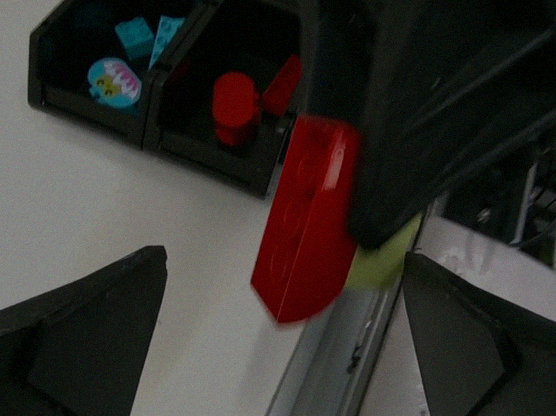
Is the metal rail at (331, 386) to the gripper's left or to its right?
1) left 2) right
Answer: 2
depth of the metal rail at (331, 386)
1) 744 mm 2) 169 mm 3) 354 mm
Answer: 3
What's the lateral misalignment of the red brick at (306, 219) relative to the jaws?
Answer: 8 mm right
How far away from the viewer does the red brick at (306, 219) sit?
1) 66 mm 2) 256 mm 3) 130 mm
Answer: 3
